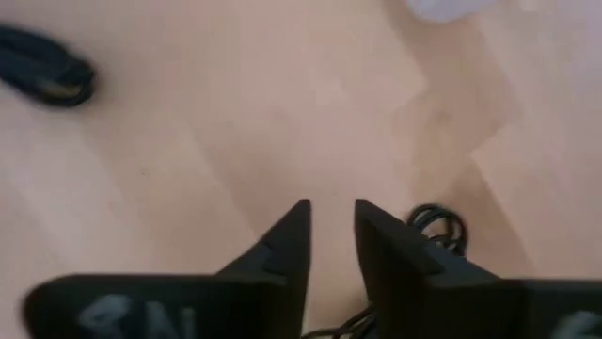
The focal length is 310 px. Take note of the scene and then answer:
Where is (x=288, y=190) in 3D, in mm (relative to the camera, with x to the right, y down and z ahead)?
(-7, 12, 174)

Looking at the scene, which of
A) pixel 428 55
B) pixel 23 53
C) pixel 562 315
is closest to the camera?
pixel 562 315

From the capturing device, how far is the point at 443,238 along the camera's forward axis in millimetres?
185

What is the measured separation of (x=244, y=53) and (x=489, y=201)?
0.581 ft

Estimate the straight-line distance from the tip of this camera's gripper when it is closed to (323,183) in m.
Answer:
0.069

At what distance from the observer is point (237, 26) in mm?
173

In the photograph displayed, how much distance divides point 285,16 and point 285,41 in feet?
0.050

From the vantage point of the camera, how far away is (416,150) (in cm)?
18.7

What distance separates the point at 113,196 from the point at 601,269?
0.312m

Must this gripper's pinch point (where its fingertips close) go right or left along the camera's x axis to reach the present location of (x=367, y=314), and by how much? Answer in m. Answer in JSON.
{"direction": "right", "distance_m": 0.027}

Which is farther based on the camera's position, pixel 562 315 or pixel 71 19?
pixel 71 19

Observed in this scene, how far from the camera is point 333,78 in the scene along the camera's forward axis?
0.180 meters

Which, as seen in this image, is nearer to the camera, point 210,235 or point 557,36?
point 210,235

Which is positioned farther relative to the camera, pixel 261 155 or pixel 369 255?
pixel 261 155

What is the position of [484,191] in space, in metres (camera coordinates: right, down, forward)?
(0.118, 0.014, 0.193)

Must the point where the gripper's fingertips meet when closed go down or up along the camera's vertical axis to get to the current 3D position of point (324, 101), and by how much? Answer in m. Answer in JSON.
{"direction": "up", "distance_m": 0.059}

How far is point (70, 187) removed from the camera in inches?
6.20

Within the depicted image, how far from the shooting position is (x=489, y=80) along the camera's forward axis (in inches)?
7.71

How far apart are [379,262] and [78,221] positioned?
15.7 centimetres

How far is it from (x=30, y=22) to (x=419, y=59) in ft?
0.711

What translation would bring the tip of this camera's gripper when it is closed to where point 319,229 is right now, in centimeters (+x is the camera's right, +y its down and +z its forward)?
(0.0, 1.5, 6.7)

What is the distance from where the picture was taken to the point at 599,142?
0.681 feet

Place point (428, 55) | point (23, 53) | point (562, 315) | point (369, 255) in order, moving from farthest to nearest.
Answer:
point (428, 55) > point (23, 53) > point (369, 255) > point (562, 315)

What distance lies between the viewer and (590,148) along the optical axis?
0.677ft

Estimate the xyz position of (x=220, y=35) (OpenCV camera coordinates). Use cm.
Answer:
(-4.5, -7.6, 17.1)

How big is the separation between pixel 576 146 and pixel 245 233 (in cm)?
22.7

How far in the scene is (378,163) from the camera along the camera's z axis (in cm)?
18.3
